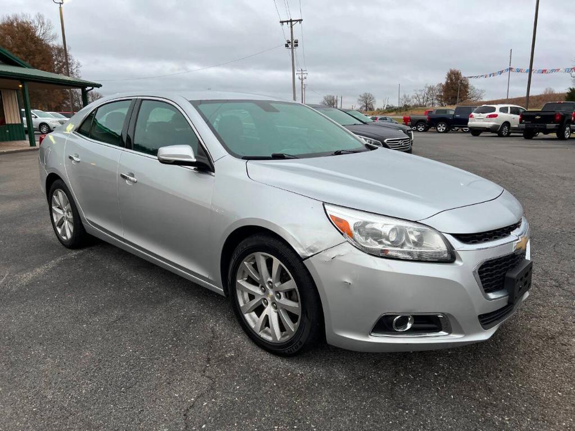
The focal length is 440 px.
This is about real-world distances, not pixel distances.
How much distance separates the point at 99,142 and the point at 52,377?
215 centimetres

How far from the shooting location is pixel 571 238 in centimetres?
480

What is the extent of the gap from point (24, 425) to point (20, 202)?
6.05 meters

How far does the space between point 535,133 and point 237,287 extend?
21.9m

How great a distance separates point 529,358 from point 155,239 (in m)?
2.60

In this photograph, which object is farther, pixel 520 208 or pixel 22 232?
pixel 22 232

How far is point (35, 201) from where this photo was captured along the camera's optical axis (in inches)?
282

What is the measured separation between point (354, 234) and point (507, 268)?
34.4 inches

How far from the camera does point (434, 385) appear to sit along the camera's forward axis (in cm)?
236

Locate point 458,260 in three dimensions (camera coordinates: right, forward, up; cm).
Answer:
(83, 214, -22)

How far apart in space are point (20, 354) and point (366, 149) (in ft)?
9.33

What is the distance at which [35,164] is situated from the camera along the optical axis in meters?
12.7

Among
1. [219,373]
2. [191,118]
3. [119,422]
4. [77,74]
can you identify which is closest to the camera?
[119,422]

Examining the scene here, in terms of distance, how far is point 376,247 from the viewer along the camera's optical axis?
216 cm

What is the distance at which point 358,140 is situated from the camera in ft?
12.7

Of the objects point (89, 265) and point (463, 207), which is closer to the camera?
point (463, 207)

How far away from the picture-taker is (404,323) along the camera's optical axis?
2.23m

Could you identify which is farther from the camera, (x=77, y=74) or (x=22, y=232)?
(x=77, y=74)

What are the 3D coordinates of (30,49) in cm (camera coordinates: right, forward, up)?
(-2570, 4403, 1660)

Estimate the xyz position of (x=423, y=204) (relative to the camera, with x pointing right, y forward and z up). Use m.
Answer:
(0.71, 2.29, 0.06)

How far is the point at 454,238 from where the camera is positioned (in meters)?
2.17

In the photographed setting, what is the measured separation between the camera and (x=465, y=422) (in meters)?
2.08

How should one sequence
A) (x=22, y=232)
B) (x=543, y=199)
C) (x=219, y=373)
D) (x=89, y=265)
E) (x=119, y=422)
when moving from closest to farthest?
1. (x=119, y=422)
2. (x=219, y=373)
3. (x=89, y=265)
4. (x=22, y=232)
5. (x=543, y=199)
